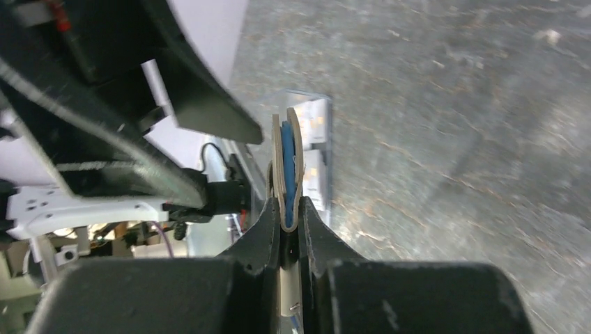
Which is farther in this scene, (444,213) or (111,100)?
(444,213)

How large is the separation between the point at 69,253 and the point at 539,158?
104.0 centimetres

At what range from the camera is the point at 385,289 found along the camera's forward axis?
3.1 cm

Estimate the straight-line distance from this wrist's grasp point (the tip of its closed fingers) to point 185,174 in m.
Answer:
0.056

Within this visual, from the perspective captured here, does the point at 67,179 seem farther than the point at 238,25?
No

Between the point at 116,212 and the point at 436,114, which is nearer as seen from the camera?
the point at 436,114

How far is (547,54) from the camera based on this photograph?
0.604ft

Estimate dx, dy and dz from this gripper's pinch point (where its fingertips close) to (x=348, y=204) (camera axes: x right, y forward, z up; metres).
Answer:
(0.063, 0.190, -0.024)

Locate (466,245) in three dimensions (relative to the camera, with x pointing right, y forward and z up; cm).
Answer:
(13.1, 22.8, -5.9)

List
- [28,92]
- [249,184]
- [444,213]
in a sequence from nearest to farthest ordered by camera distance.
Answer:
1. [28,92]
2. [444,213]
3. [249,184]

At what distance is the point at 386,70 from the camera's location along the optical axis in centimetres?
29.2

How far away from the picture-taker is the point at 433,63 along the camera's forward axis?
9.81 inches

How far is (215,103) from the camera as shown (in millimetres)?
196

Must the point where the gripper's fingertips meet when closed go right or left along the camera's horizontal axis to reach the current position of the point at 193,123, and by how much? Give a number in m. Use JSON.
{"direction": "left", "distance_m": 0.071}

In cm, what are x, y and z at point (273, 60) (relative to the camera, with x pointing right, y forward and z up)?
(-3.4, 49.0, 17.6)

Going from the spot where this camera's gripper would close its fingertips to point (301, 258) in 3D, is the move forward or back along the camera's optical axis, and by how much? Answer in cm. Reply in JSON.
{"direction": "back", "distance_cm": 7.2}

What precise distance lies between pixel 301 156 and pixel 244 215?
1.468 feet

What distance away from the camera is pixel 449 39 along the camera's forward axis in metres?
0.237

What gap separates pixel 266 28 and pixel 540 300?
49.6 cm

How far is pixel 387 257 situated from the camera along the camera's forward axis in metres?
0.292

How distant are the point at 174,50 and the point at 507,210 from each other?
0.242 m

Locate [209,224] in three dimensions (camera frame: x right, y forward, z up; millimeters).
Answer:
(-225, 800, -150)

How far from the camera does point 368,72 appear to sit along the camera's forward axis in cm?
31.2

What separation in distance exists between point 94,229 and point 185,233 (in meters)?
0.273

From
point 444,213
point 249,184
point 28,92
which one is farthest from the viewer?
point 249,184

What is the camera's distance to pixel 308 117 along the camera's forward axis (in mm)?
394

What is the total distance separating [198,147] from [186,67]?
2.270 ft
